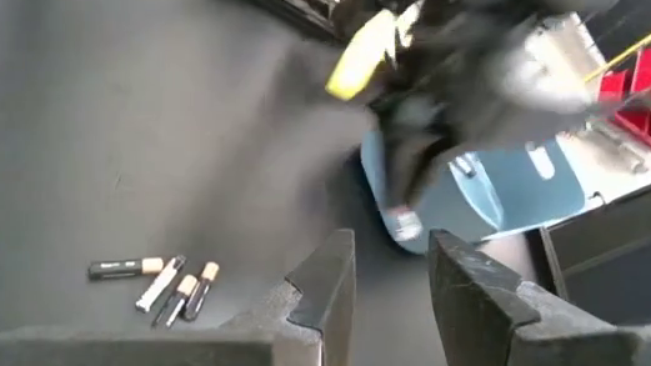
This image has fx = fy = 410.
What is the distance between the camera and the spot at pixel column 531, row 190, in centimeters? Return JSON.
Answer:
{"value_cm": 54.3}
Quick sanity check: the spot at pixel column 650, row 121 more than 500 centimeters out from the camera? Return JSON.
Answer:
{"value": false}
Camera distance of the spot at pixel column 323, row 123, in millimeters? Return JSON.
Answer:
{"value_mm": 467}
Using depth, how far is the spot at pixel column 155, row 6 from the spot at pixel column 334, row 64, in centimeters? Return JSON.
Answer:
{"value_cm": 21.9}
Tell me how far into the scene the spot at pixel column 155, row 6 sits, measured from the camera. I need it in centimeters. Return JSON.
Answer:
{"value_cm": 42.4}
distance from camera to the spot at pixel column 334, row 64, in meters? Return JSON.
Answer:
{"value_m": 0.535}
